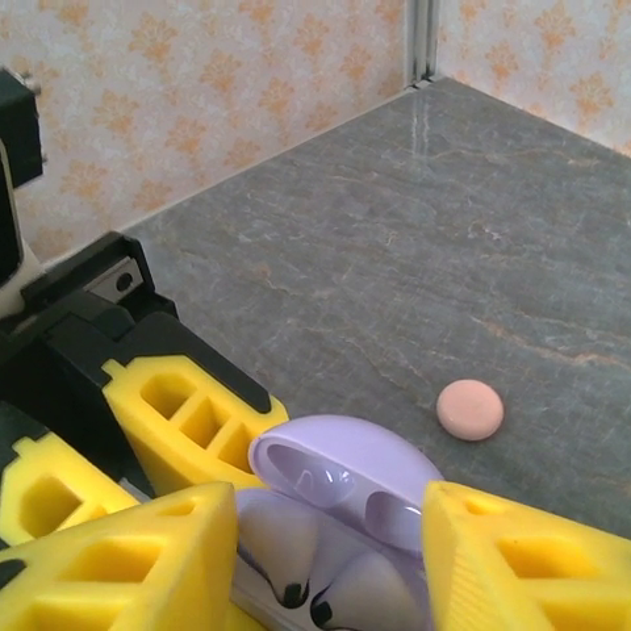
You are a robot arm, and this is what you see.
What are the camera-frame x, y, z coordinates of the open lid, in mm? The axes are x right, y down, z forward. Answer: (3, 28, 97)
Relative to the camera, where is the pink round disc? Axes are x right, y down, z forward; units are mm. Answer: (108, 74, 388)
